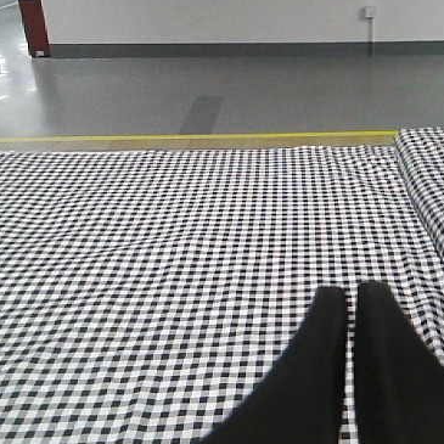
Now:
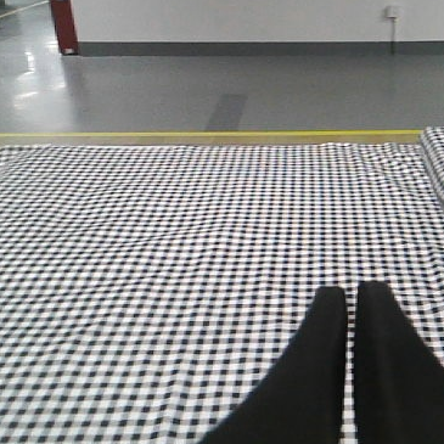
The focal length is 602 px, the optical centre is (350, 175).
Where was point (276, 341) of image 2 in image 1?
[245, 354]
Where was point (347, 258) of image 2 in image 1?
[319, 265]
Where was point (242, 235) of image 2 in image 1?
[212, 243]
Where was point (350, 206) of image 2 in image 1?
[324, 210]
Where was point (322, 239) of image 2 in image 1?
[295, 245]
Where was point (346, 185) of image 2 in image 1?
[319, 189]
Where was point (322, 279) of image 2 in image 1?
[294, 287]
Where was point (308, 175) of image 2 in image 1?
[281, 179]
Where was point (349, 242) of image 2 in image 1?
[322, 248]
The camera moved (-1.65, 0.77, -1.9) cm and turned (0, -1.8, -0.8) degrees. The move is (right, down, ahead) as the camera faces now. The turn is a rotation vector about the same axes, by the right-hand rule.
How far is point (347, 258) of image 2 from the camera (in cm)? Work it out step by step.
In image 1: (319, 265)
Lens distortion: small
Without the rotation = (319, 265) rotated by (0, 1.8, 0.8) degrees = (337, 265)
Disparity in x = 337 - 347 = -10 px
Pixels from centre = 337 - 350 = -13 px
Depth = (focal length · move right - pixels from centre · move ahead) / disparity = (602 · (-1.65) - (-13) · (-1.9)) / (-10) = (-993.3 - 24.7) / (-10) = -1018 / (-10) = 101.8 cm
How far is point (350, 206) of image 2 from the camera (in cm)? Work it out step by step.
In image 1: (324, 210)
Lens distortion: small
Without the rotation = (324, 210) rotated by (0, 1.8, 0.8) degrees = (342, 210)
Disparity in x = 342 - 350 = -8 px, too small to triangulate
Depth by eye ≈ 117.7 cm
